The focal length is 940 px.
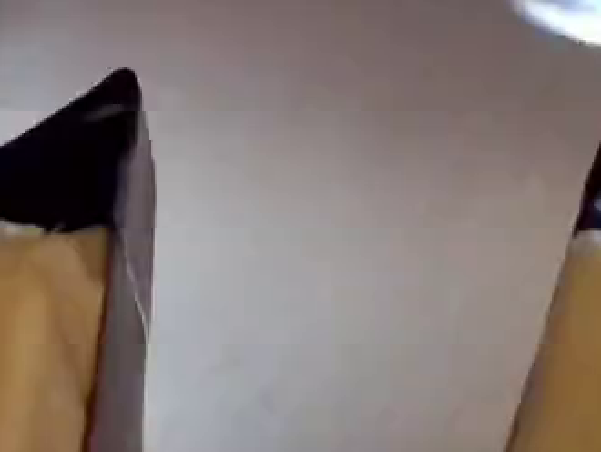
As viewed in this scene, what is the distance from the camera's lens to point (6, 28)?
0.16 m

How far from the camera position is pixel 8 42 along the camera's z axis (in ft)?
0.53

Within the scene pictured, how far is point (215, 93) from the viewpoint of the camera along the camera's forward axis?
19.4cm

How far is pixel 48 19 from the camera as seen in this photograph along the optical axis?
0.536 ft

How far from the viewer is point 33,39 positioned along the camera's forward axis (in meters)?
0.16
